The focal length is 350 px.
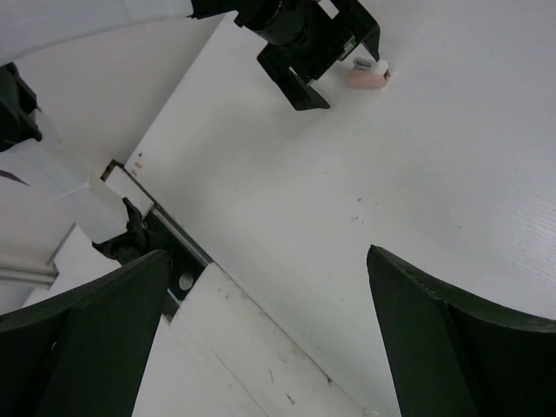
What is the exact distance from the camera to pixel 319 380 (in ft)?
1.393

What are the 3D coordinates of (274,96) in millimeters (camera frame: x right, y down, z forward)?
(-6, -198, 610)

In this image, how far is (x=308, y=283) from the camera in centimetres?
47.1

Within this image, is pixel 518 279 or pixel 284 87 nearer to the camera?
pixel 518 279

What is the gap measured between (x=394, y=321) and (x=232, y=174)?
1.678 ft

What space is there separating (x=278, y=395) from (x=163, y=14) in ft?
1.466

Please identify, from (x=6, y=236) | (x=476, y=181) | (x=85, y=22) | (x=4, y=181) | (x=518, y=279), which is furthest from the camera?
(x=6, y=236)

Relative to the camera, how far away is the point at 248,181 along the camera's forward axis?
0.581 metres

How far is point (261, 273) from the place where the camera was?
51.4cm

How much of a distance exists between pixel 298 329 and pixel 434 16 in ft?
1.598

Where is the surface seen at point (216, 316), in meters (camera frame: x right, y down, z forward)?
(-0.096, 0.167, 0.532)

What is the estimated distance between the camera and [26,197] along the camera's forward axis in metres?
0.725

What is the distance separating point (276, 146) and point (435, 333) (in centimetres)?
50.8

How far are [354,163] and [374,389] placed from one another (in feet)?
0.949

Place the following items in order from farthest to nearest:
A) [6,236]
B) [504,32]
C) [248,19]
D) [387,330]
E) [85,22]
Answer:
[6,236], [504,32], [248,19], [85,22], [387,330]

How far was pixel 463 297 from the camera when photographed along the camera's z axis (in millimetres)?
88

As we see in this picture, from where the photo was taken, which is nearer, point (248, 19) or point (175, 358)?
point (248, 19)

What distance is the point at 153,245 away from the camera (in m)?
0.565

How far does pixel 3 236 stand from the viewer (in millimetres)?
730

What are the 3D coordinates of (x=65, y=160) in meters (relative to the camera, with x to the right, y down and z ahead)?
(-0.232, -0.053, 0.375)

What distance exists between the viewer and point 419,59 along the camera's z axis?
488 millimetres

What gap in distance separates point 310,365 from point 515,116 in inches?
15.46

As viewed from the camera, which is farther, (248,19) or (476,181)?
(476,181)
